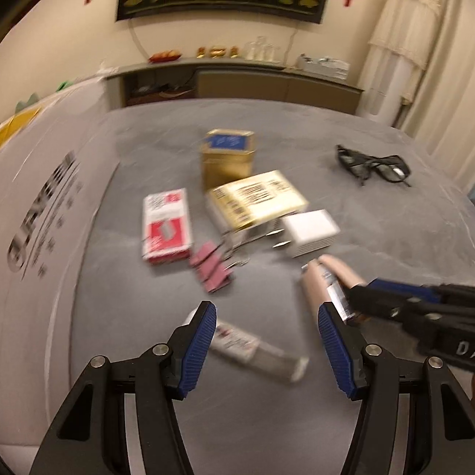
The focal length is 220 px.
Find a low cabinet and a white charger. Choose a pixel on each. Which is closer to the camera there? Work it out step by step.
Low cabinet: at (267, 84), depth ≈ 113.3 cm
White charger: at (311, 232), depth ≈ 17.6 cm
Compare the depths: 17.6 < 113.3
Closer to the camera: white charger
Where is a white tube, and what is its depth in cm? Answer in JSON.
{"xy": [252, 347], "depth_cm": 13.6}
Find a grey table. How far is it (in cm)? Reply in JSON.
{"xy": [395, 249], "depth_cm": 21.3}
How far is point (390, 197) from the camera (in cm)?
27.4
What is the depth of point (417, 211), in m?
0.27
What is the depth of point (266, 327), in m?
0.15
